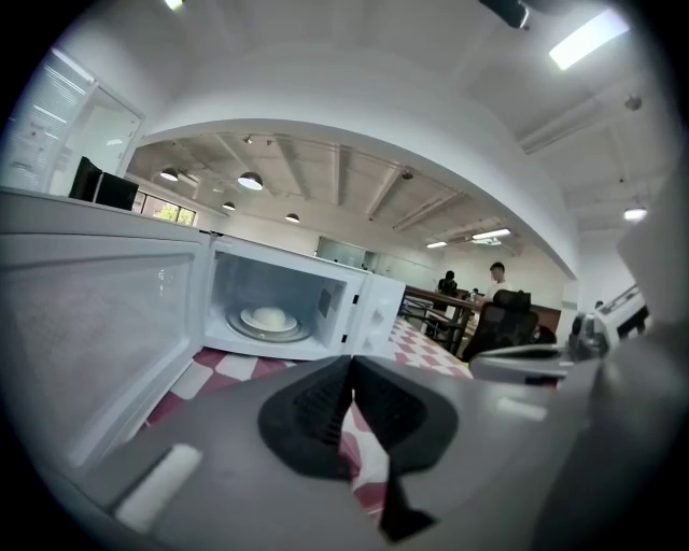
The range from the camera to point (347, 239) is 5.33 meters.
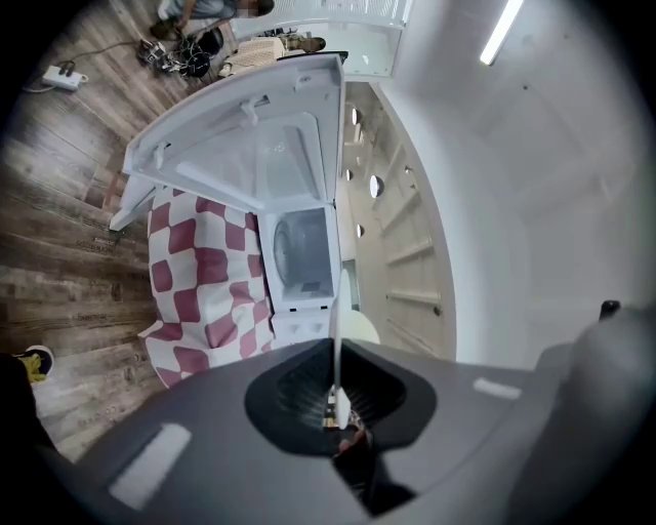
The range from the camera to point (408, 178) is 3.49 meters.
